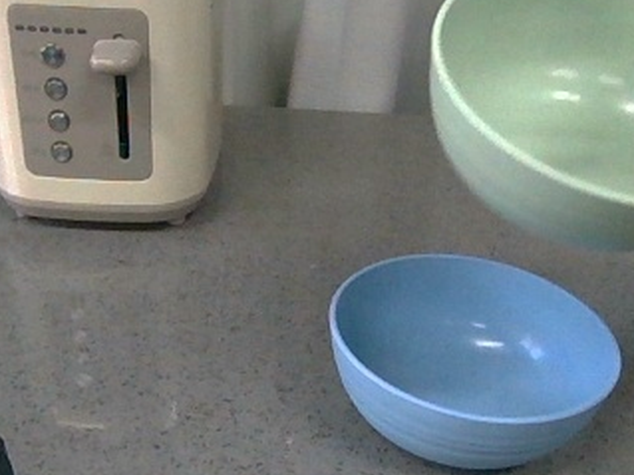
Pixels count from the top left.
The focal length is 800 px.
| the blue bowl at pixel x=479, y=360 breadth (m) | 0.129 |
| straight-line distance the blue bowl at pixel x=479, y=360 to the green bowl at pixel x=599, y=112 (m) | 0.135 |
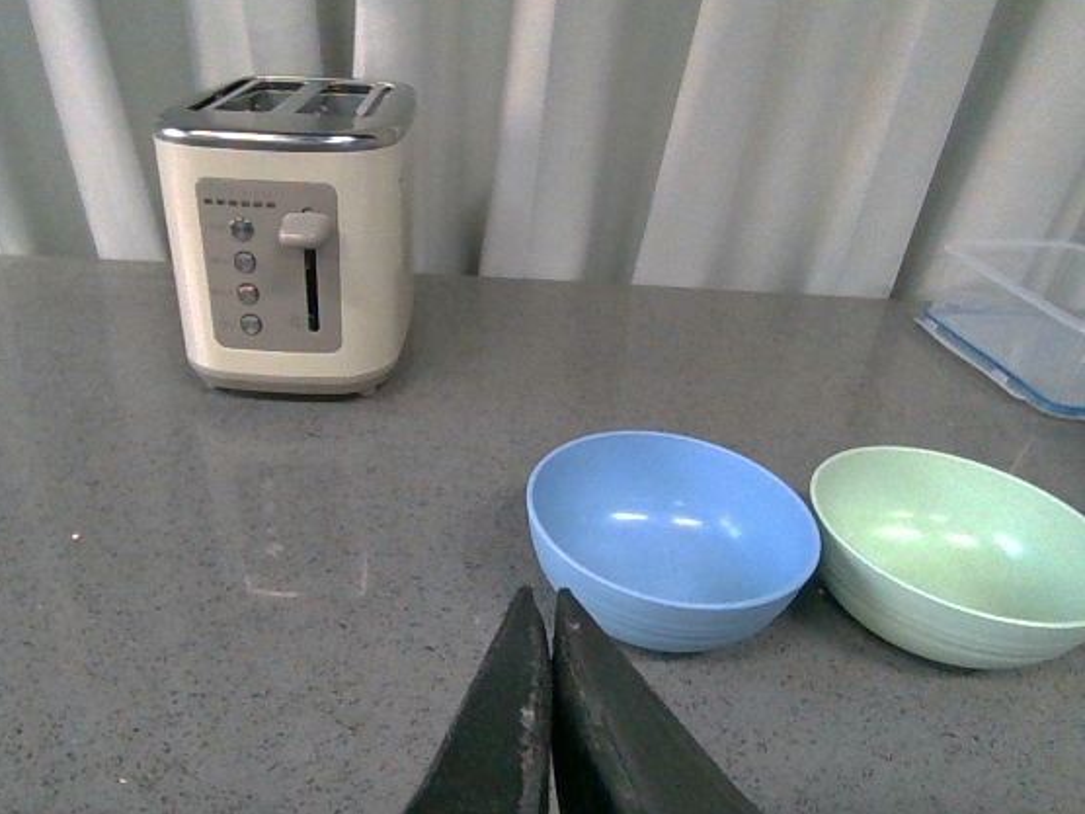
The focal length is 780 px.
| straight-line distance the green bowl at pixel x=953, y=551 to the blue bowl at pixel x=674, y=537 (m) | 0.147 |
